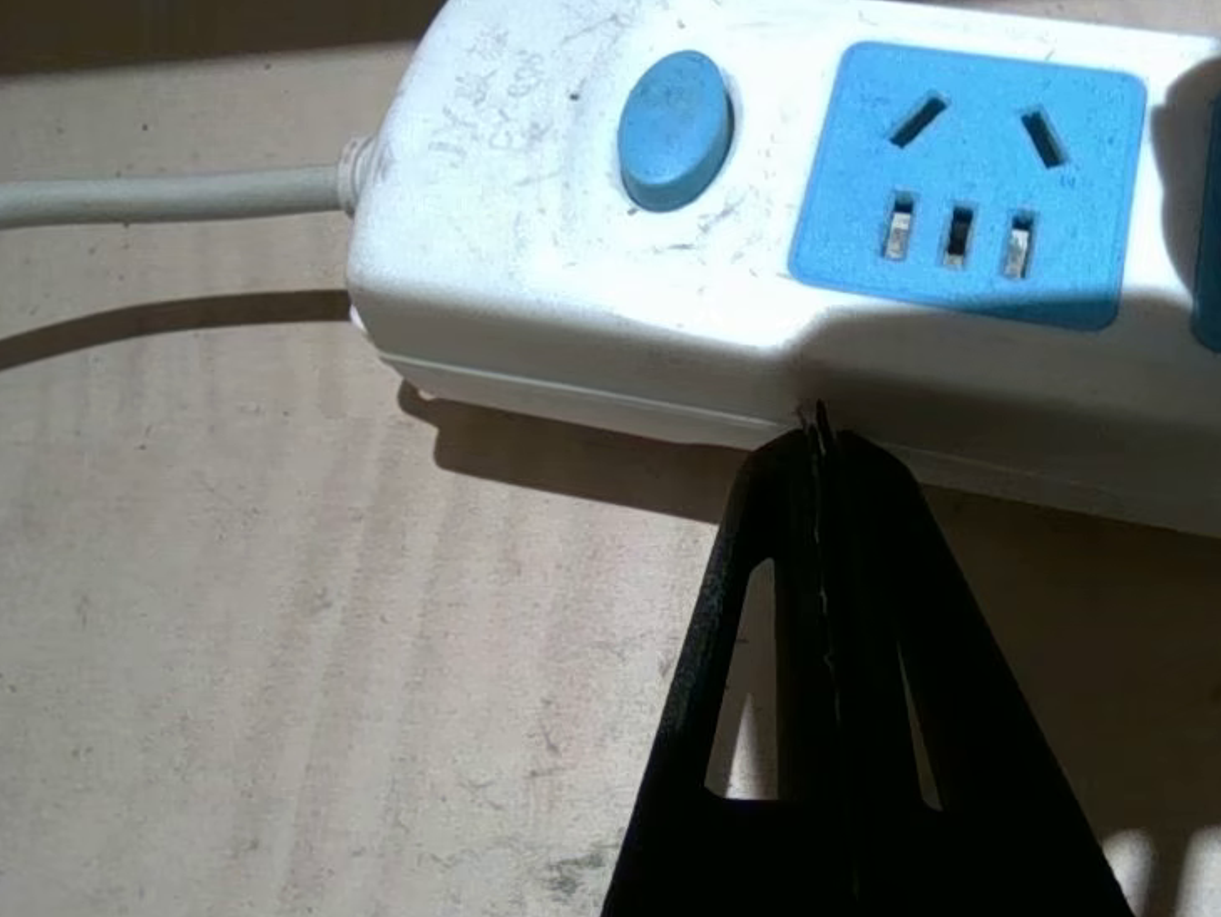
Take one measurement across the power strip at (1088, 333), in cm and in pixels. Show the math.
Real size: about 5.4 cm
Endpoints: (1056, 505), (1145, 33)
Size in pixels = sqrt((1145 - 1056)^2 + (505 - 33)^2) = 480 px
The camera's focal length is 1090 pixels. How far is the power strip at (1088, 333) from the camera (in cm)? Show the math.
Depth = focal length * real size / size in pixels = 1090 * 5.4 / 480 = 12.3 cm
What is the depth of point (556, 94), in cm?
13.1
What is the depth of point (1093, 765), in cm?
13.7
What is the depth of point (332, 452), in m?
0.163
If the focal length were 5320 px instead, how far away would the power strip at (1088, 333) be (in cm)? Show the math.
Depth = focal length * real size / size in pixels = 5320 * 5.4 / 480 = 59.9 cm
